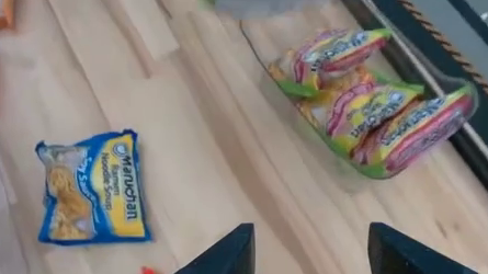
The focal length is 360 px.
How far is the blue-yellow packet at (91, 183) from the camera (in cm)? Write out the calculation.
Actual span ≈ 12.7 cm
Edges: (89, 138), (94, 243)
Span in the image = √((94 - 89)² + (243 - 138)²) = 105 px
Distance = focal length · actual span / span in the image = 360 · 12.7 / 105 = 43.5 cm
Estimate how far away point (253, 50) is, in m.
0.518
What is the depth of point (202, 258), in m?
0.079
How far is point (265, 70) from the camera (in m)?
0.509
